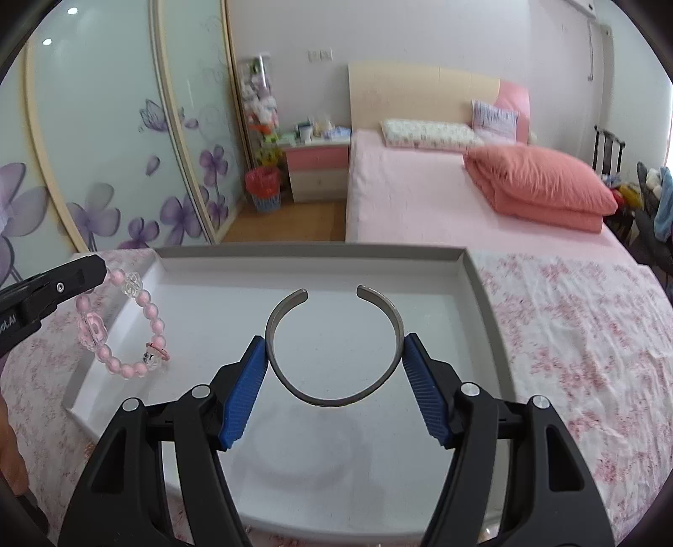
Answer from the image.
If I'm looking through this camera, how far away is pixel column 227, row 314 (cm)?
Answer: 21.0
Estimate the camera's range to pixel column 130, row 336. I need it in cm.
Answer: 19.1
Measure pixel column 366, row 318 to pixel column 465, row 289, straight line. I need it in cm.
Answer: 8.7
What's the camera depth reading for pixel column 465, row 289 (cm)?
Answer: 19.7
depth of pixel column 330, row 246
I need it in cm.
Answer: 22.4
